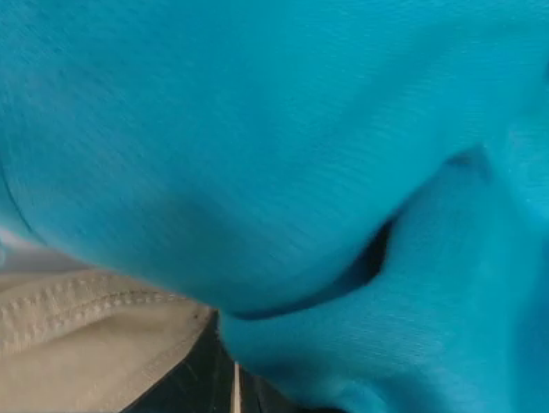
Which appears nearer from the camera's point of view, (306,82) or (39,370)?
(306,82)

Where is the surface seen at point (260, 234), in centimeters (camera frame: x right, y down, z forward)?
(-0.2, 0.5, 8.8)

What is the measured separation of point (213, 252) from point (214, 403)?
0.024 meters

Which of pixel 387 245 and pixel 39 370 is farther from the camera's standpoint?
pixel 39 370

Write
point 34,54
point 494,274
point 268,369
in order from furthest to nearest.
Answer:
1. point 494,274
2. point 268,369
3. point 34,54

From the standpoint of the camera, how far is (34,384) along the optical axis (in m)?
0.157

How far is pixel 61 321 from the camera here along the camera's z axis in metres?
0.163

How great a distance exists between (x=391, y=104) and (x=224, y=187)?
0.033m

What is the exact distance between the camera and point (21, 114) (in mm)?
78

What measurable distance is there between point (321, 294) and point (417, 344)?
20 mm

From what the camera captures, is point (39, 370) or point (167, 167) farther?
point (39, 370)

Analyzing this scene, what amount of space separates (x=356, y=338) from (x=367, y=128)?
1.45 inches

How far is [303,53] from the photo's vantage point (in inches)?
3.50

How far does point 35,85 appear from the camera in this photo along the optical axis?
76 millimetres

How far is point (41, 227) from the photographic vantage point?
3.56 inches

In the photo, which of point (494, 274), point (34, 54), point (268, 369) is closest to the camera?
point (34, 54)

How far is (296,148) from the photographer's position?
0.289 ft

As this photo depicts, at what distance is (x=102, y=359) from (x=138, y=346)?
0.012 m

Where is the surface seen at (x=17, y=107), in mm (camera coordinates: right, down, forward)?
(-37, -14, 77)

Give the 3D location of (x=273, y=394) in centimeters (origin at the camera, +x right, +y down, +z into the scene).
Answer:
(0.0, 3.1, 8.7)

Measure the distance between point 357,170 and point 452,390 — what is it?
49mm

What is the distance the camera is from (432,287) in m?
0.104

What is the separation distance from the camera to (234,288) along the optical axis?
0.307 feet
